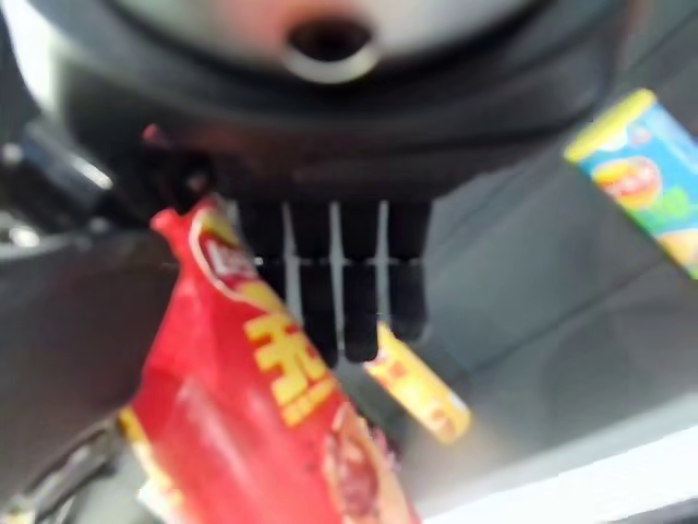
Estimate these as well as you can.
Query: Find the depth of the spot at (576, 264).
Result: 36.9 cm
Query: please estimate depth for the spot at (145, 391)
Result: 8.0 cm
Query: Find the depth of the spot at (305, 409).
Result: 8.5 cm
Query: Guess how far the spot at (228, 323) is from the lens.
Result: 8.3 cm
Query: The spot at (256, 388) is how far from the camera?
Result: 8.1 cm
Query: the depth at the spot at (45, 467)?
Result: 6.0 cm
